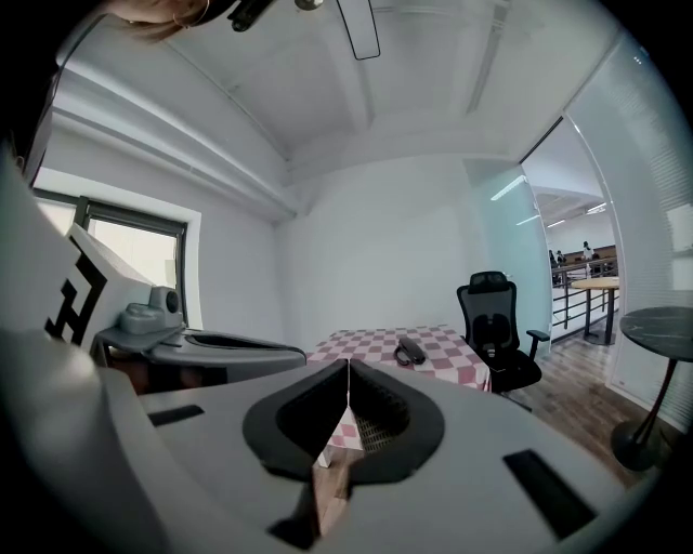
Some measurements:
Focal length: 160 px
From the camera, how far is the spot at (422, 226)?

1.58 m.

Based on this photo, what's the distance between the spot at (406, 322) and the spot at (291, 203)?

1.81 m.

What is the depth value of the spot at (416, 258)?

1.59 m.

Roughly how far is the spot at (422, 226) from the spot at (471, 240) in the actual scene?

0.54 m.

Tell me how far it is between the spot at (452, 239) and the spot at (415, 325).

0.96 m.

